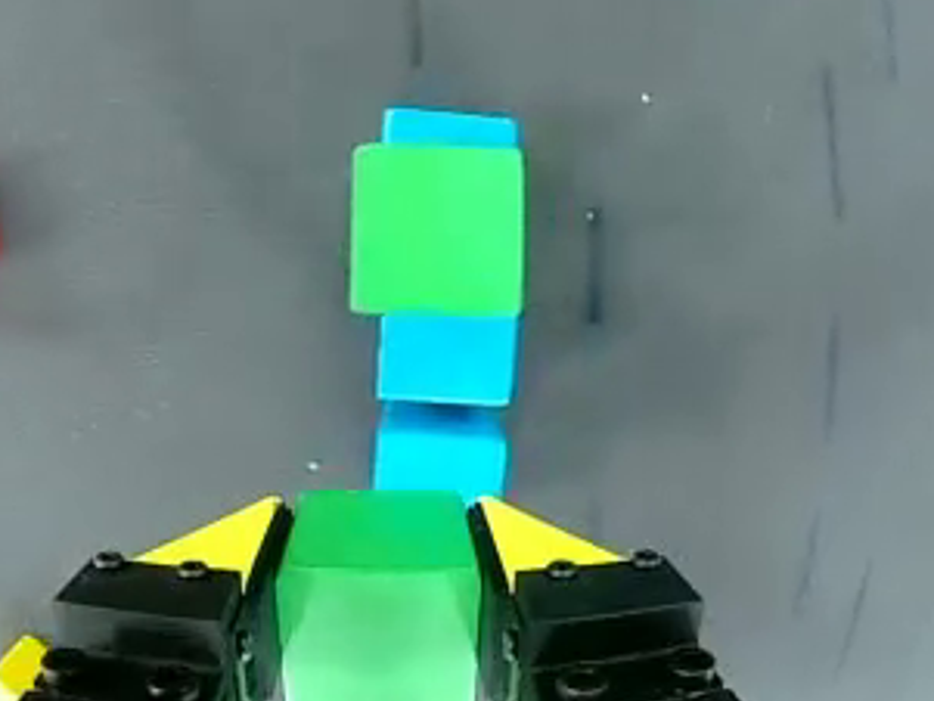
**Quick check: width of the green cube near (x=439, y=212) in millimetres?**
29 mm.

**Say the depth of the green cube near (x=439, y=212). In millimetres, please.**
112 mm.

